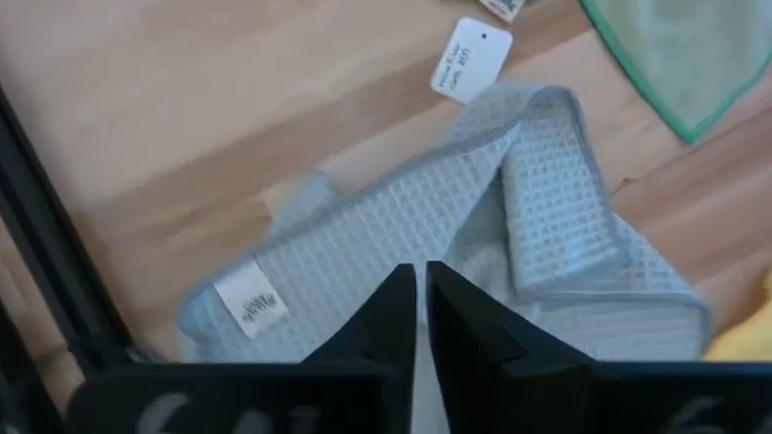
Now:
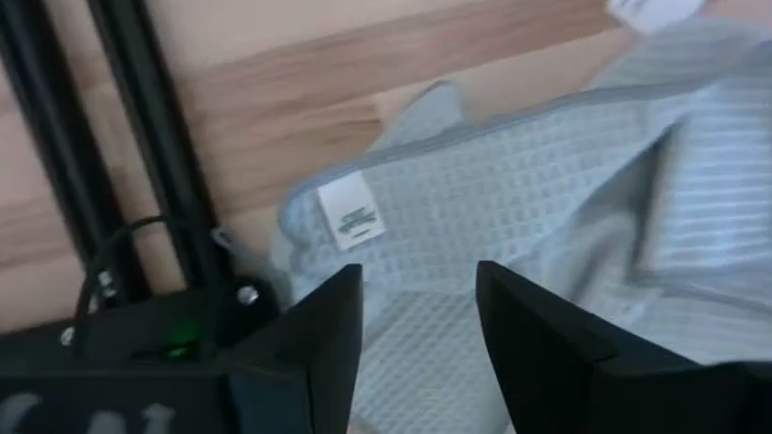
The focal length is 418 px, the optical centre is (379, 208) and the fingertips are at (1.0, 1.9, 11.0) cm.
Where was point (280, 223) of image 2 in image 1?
[181, 324]
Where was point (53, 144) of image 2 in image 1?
out of view
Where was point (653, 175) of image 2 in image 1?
[504, 209]
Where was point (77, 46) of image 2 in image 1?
out of view
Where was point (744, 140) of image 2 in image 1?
[559, 166]
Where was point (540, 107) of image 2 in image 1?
[392, 174]
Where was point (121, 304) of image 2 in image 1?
out of view
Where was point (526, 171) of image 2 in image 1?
[394, 228]
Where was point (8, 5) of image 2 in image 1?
out of view
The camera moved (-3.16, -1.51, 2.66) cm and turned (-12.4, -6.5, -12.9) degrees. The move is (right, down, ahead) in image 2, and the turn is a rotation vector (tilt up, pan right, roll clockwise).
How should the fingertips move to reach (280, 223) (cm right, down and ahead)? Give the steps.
In image 1: (181, 324)
Lens distortion: small
With the camera's turn undone = (181, 324) rotated by (12.4, 6.5, 12.9) degrees = (231, 190)
Shift in x = 231 - 280 = -49 px
Pixels from centre = 231 - 379 = -148 px
Depth = (focal length * move right - pixels from centre * move ahead) / shift = (418 * (-3.16) - (-148) * 2.66) / (-49) = (-1320.88 - (-393.68)) / (-49) = -927.2 / (-49) = 18.9 cm
Right of the camera = (x - centre x) * depth / focal length = (280 - 379) * 18.9 / 418 = -4.5 cm
Down from the camera = (y - centre y) * depth / focal length = (223 - 208) * 18.9 / 418 = 0.7 cm
Offset = (right, down, depth) - fingertips = (-4.5, 0.7, 18.9) - (1.0, 1.9, 11.0) = (-5.5, -1.2, 7.9) cm
Would closing now pinch that exact spot? no
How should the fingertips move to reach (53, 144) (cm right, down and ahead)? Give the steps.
In image 1: out of view, so can't triangulate
Depth by eye: about 21.8 cm
Right of the camera: about -17.3 cm
Down from the camera: about -3.4 cm
Offset = (right, down, depth) - fingertips = (-17.3, -3.4, 21.8) - (1.0, 1.9, 11.0) = (-18.3, -5.3, 10.8) cm
Would closing now pinch that exact spot? no
